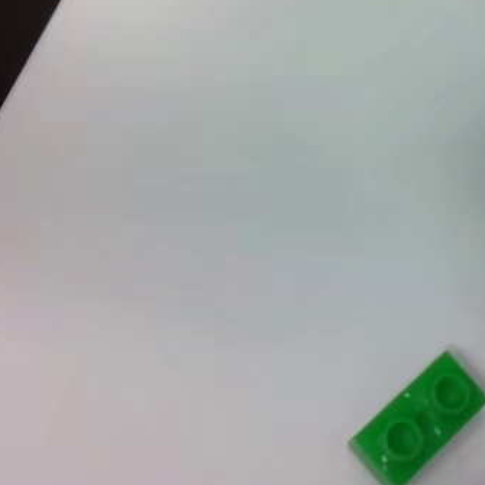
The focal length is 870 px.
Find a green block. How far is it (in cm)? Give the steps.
Location: (419, 417)
Opposite edges: (396, 397), (443, 446)
Apparent size = √((443 - 396)² + (446 - 397)²) = 68 px
Physical size ≈ 1.6 cm
Distance from the camera = focal length · physical size / apparent size = 870 · 1.6 / 68 = 20.5 cm
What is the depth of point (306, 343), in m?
0.22
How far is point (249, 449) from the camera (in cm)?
21.0
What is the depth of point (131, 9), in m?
0.27
